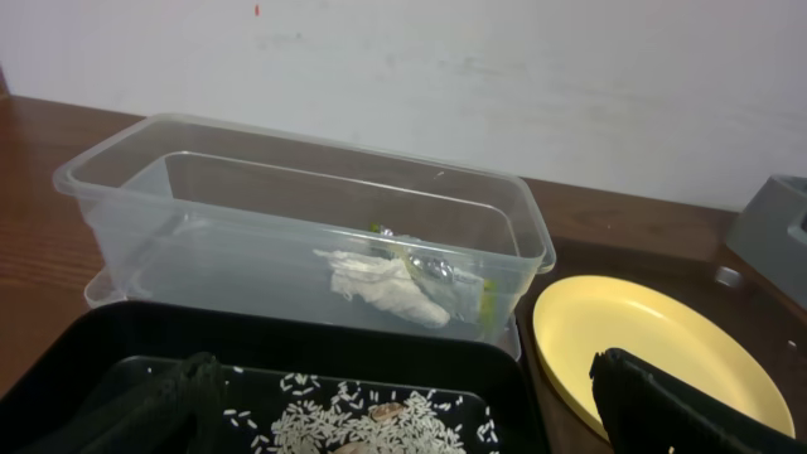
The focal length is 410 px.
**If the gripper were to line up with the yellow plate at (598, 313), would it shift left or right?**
right

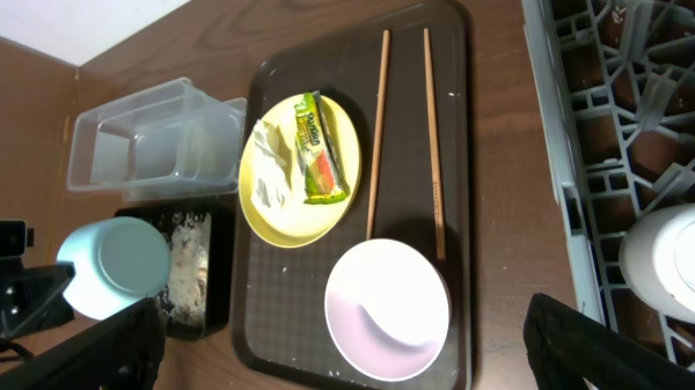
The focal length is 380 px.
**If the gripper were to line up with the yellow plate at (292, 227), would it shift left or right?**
left

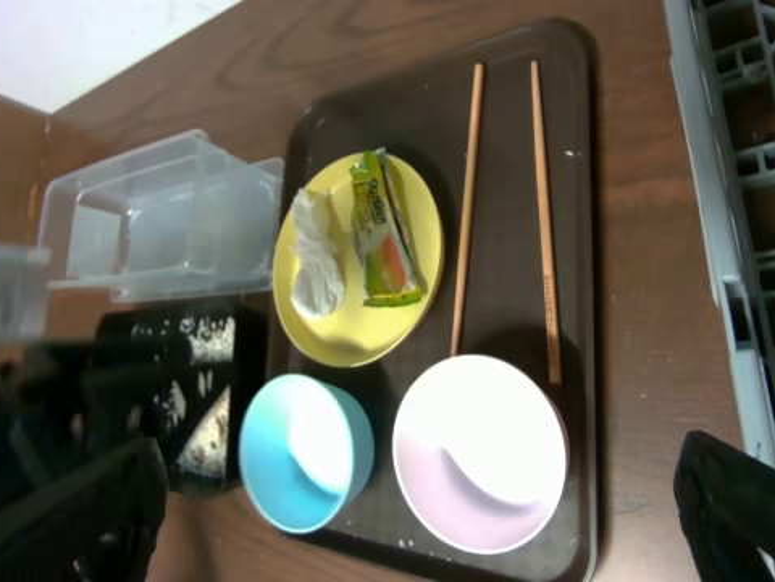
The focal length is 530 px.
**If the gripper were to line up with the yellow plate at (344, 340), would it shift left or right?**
left

